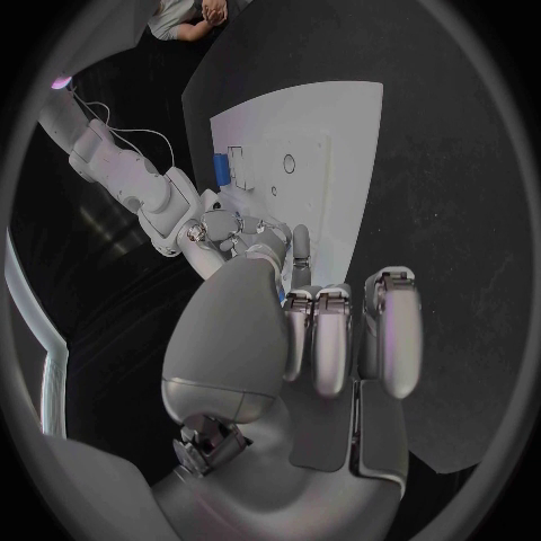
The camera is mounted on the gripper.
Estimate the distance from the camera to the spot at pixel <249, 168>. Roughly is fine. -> Looks like 25 centimetres.
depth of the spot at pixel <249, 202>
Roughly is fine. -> Roughly 30 centimetres from the viewpoint.
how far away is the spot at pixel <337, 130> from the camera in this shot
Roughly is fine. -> Looks like 12 centimetres.
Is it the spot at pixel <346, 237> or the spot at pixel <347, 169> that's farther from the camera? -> The spot at pixel <346, 237> sits farther back.
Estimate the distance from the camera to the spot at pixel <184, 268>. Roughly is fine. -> I'd estimate 106 centimetres.
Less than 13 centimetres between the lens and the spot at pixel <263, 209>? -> no
